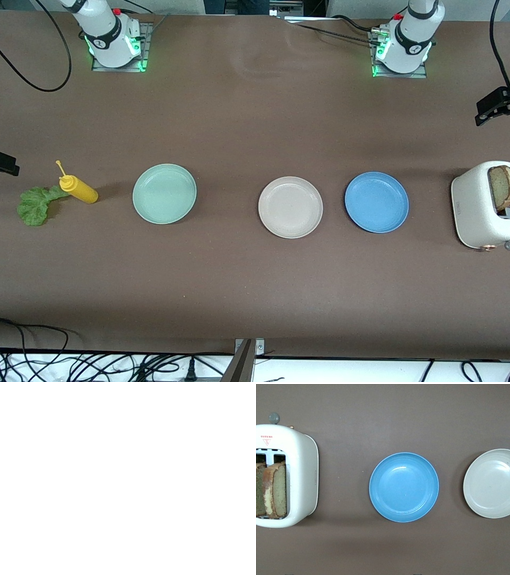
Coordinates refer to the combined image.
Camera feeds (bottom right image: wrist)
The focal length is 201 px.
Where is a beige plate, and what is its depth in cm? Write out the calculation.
Pixel: (496, 483)
Opposite edges: (496, 449), (496, 518)
Size in the image = 518 - 449 = 69 px
Physical size ≈ 19.9 cm
Depth = focal length × physical size / size in the image = 201 × 19.9 / 69 = 58.0 cm
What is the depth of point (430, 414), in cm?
55.7
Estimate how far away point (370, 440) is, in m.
0.568
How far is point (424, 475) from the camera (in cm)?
57.4
